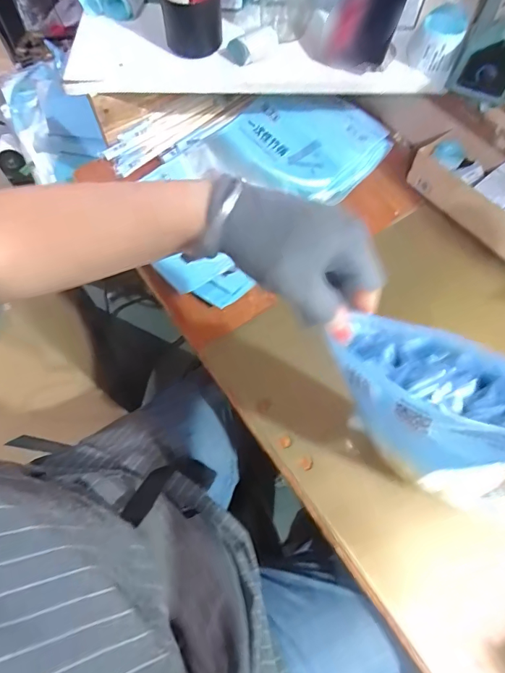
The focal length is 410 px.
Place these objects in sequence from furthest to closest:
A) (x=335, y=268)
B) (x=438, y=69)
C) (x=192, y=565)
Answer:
(x=438, y=69)
(x=192, y=565)
(x=335, y=268)

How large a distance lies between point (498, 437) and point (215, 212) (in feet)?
0.679

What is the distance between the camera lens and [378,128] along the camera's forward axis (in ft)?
2.031

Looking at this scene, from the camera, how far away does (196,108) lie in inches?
25.65

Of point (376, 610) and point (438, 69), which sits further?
point (438, 69)

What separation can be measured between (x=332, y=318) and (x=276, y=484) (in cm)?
74.4

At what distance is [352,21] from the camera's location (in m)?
0.550

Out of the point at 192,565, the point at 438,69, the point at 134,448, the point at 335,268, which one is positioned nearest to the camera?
the point at 335,268

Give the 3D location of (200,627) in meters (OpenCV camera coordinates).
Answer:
(-0.043, 0.235, 0.343)

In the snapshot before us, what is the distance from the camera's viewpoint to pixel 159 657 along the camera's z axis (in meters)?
0.212

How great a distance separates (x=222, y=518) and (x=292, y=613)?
4.91 inches

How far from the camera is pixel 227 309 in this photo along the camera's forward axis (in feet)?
1.832

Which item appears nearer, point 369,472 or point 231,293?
point 369,472

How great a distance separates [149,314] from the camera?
3.736 ft

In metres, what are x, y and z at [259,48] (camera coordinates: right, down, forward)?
(0.010, -0.415, 0.568)

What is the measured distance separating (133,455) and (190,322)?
184 millimetres

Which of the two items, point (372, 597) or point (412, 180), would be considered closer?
point (372, 597)

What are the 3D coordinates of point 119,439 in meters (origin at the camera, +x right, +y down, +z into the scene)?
(-0.165, 0.127, 0.509)

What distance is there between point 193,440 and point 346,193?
430 millimetres

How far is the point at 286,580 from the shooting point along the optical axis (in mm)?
491

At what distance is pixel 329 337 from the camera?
0.283m

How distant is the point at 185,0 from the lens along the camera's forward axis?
49.3cm

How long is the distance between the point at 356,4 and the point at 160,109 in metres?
0.316
